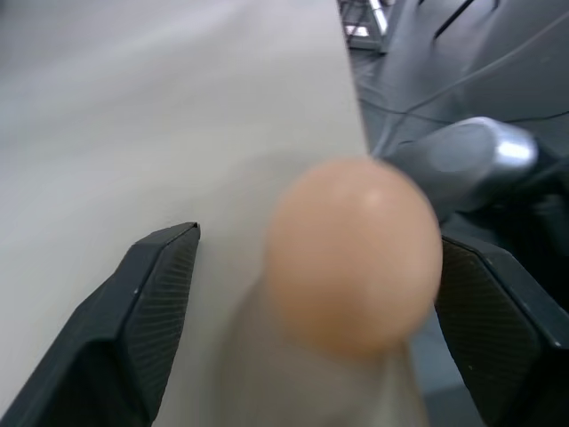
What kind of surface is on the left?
A smooth, pale, off-white surface
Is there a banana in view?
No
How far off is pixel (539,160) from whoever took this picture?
In this image, the depth of pixel (539,160) is roughly 29.0 cm.
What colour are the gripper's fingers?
Black
